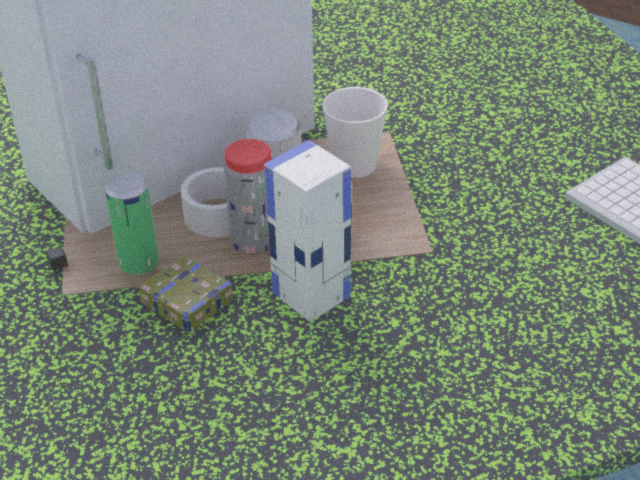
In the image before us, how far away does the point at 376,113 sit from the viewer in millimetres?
1562

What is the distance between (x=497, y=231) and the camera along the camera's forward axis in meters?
1.48

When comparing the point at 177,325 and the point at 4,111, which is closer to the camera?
the point at 177,325

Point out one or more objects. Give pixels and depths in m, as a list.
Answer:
- block [56,258]: 1.414 m
- jar [247,195]: 1.372 m

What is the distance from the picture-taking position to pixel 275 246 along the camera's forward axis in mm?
1327

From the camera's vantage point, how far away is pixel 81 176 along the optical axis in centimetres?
141.5

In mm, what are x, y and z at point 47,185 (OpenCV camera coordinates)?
(-381, -76, 1516)

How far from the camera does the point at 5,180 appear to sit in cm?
158.1

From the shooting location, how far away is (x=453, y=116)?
5.541ft

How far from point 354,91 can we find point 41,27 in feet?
1.55

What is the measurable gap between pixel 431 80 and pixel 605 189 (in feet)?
1.26

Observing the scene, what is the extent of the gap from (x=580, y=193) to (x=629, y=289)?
18.3cm

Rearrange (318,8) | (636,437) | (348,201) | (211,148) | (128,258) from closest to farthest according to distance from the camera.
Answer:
(636,437) < (348,201) < (128,258) < (211,148) < (318,8)

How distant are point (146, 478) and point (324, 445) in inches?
7.74

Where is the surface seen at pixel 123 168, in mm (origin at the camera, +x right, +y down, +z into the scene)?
(-263, -96, 1454)

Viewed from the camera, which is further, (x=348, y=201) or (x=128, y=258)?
(x=128, y=258)

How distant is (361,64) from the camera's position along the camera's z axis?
5.942ft

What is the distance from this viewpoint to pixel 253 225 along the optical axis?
1.40 m
